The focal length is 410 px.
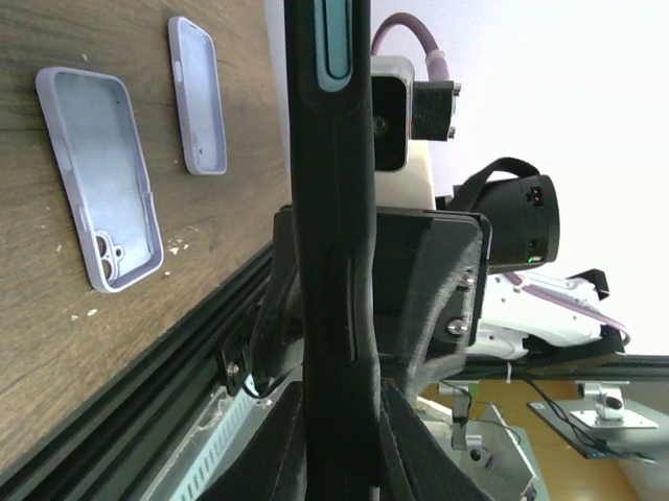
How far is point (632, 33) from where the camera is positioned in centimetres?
62.4

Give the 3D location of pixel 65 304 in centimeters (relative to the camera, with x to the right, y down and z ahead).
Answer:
(-17.8, 3.3, 26.4)

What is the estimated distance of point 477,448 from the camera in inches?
36.32

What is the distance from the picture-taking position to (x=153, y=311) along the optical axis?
0.352 meters

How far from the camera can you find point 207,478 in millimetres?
414

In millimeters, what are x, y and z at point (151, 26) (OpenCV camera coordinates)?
(-169, -205, 365)

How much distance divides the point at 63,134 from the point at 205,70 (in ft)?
0.769

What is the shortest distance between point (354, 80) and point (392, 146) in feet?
0.377

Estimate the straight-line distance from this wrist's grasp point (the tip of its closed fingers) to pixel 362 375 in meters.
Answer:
0.025

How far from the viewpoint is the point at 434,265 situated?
0.147m

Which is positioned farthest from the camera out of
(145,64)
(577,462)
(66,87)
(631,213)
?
(577,462)

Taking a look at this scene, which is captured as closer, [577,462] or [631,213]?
[631,213]

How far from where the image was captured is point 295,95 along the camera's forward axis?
0.217ft

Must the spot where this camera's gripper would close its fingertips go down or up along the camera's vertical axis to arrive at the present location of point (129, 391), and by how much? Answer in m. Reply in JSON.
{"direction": "down", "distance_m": 0.074}

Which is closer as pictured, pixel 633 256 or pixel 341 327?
pixel 341 327

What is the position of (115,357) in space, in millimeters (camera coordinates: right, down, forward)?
(-168, 78, 305)

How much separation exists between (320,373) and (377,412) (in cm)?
1.3

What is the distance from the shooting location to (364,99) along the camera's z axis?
0.066 meters

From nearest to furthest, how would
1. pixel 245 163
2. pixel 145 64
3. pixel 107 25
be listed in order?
pixel 107 25 → pixel 145 64 → pixel 245 163

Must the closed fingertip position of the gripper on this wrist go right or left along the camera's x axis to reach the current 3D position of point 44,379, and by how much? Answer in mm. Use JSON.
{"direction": "left", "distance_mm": 180}

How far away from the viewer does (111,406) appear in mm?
300

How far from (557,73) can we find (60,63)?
0.688 m

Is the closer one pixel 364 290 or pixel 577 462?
pixel 364 290

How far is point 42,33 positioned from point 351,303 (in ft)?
0.998

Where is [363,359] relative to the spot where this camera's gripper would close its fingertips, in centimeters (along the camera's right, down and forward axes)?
(0.4, -1.6, -2.2)

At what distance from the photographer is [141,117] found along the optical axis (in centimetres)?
34.7

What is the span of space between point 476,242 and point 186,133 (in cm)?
33.7
